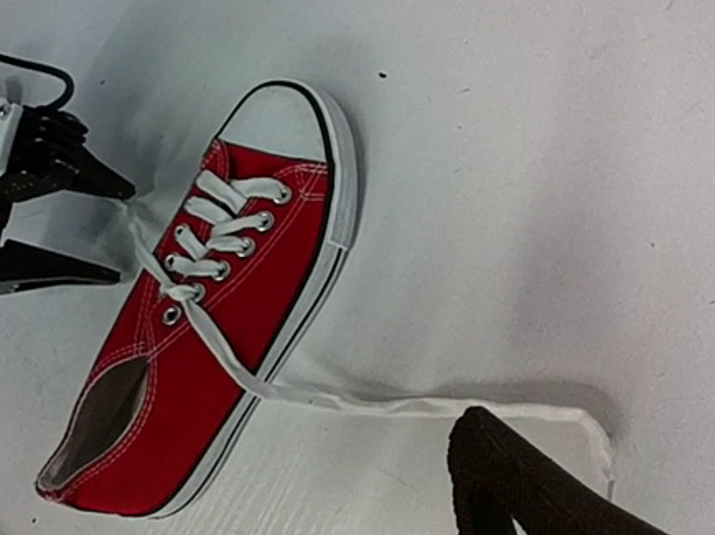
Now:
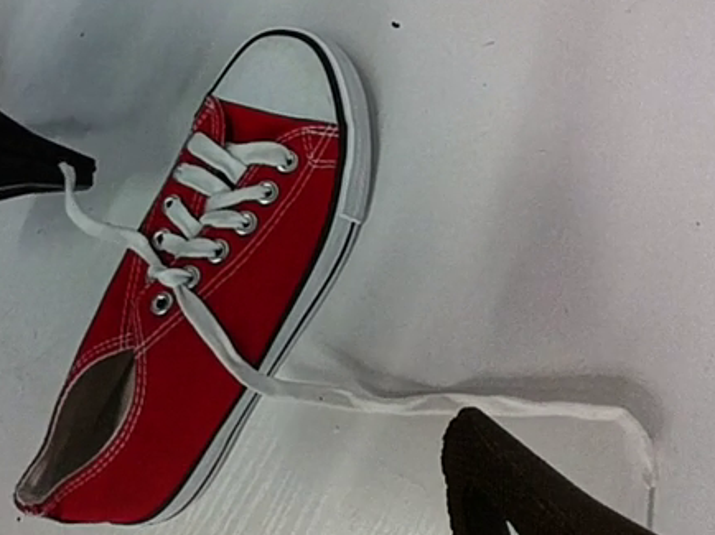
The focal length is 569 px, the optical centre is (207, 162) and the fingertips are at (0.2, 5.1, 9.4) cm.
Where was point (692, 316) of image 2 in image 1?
[649, 328]
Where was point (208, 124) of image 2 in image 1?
[214, 163]
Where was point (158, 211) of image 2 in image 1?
[170, 237]
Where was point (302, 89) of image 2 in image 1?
[296, 132]
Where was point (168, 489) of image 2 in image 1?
[174, 482]
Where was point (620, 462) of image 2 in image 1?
[584, 458]
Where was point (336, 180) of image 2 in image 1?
[325, 211]
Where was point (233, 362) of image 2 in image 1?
[233, 368]
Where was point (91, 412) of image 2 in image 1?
[107, 412]
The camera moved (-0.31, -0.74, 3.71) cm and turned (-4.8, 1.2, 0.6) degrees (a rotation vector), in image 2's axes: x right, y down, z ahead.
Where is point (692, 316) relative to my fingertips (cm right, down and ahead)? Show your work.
In image 1: (649, 328)
Lens distortion: too large to triangulate
Estimated depth ≈ 16.6 cm
Right of the camera ≈ 19.7 cm
Down from the camera ≈ 6.3 cm
Offset = (right, down, depth) - fingertips = (19.7, 6.3, 16.6) - (0.2, 5.1, 9.4) = (19.5, 1.2, 7.2) cm
Would closing now pinch that exact spot? no
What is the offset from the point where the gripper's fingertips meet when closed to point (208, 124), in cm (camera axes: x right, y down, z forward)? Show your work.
In image 1: (214, 163)
Lens distortion: small
With the camera's turn undone = (214, 163) rotated by (4.8, -1.2, -0.6) degrees = (202, 115)
Shift in y = 115 - 124 = -9 px, too small to triangulate
Estimated depth ≈ 26.0 cm
Right of the camera = (x - centre x) × depth / focal length = (208 - 207) × 26.0 / 569 = 0.0 cm
Down from the camera = (y - centre y) × depth / focal length = (124 - 162) × 26.0 / 569 = -1.7 cm
Offset = (right, down, depth) - fingertips = (0.0, -1.7, 26.0) - (0.2, 5.1, 9.4) = (-0.2, -6.8, 16.6) cm
Would closing now pinch that exact spot? no
